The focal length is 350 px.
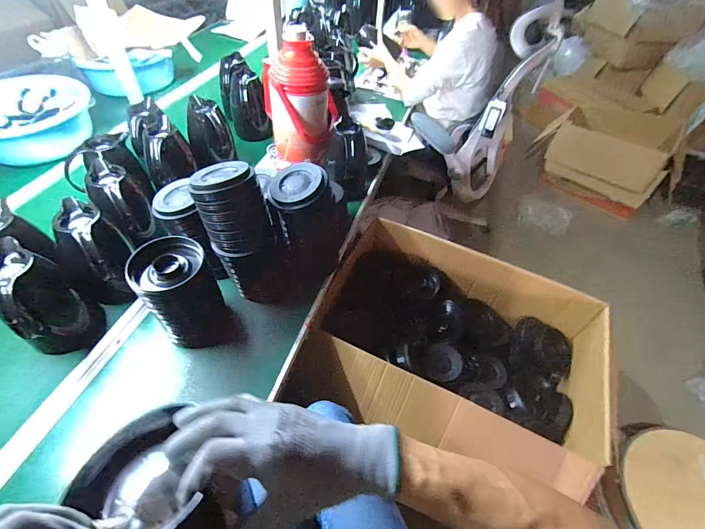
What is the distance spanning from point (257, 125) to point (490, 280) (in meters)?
0.920

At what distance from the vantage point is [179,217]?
0.711m

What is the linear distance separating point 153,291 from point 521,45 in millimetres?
1329

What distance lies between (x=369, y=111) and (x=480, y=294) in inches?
32.27

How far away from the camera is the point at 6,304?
55.0 centimetres

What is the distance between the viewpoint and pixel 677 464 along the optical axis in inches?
33.29

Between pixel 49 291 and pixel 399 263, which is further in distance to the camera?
pixel 399 263

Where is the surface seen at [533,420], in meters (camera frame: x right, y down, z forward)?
(0.486, 0.420, 0.940)

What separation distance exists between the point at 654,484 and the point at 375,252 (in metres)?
0.892

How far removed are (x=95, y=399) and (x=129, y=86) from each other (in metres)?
1.108

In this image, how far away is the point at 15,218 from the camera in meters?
0.657

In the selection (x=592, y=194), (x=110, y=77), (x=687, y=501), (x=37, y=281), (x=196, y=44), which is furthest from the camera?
(x=592, y=194)

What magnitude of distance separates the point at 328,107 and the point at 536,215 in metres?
1.628

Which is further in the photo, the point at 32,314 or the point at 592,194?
the point at 592,194

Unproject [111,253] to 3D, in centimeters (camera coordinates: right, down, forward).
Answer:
(-47.9, -2.1, 69.1)

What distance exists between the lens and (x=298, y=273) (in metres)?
0.825

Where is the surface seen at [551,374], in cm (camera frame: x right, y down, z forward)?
(56.5, 31.3, 99.1)

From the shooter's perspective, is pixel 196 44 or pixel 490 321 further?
pixel 196 44

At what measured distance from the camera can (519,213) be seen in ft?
6.987

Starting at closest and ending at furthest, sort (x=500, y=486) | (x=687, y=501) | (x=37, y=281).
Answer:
1. (x=500, y=486)
2. (x=37, y=281)
3. (x=687, y=501)

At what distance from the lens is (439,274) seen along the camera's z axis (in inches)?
41.26

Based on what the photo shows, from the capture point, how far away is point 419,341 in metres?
1.034

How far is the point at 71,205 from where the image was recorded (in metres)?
0.685
